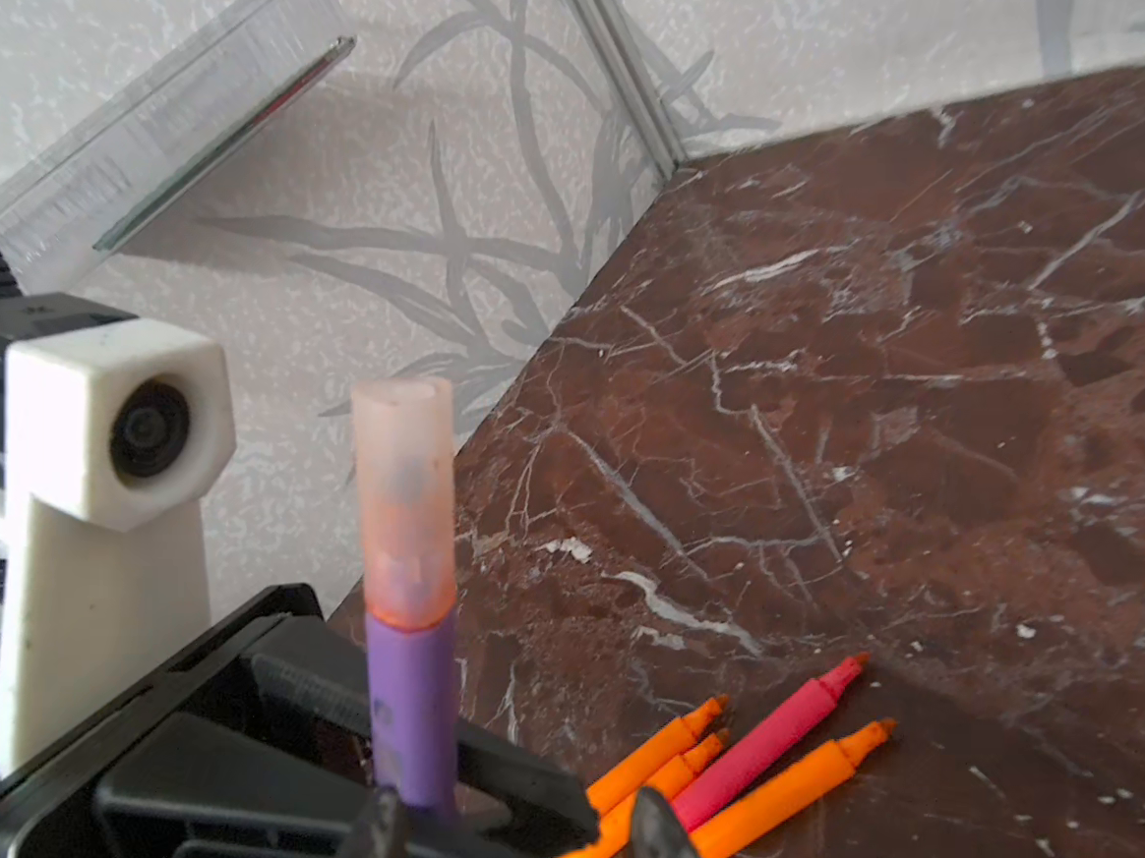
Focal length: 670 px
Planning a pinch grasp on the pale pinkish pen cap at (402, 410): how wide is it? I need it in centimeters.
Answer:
Somewhere near 1.4 cm.
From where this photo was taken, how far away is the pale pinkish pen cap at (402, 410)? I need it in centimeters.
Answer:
10.0 cm or so.
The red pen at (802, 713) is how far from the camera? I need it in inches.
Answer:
I'd estimate 12.3 in.
